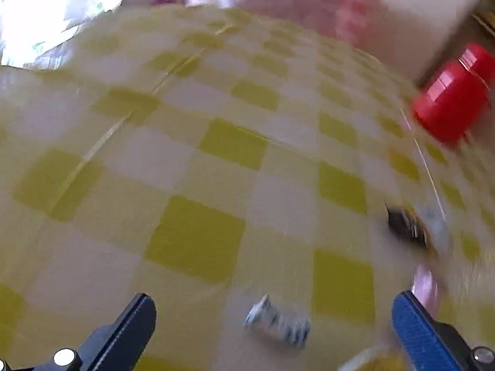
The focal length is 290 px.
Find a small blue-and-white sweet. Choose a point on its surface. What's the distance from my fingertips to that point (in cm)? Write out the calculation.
Where the fingertips would meet: at (274, 290), depth ≈ 13.1 cm
Small blue-and-white sweet: at (276, 324), depth ≈ 16.0 cm
Forward = object depth − fingertip depth = 16.0 − 13.1 = 2.9 cm
Right of the fingertips ≈ 0.1 cm
Down from the fingertips ≈ 2.9 cm
Straight-line distance = √(forward² + right² + down²) = √(2.9² + 0.1² + 2.9²) = 4.1 cm
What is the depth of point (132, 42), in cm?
31.0
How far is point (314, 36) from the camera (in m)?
0.66
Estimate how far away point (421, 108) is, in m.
0.54
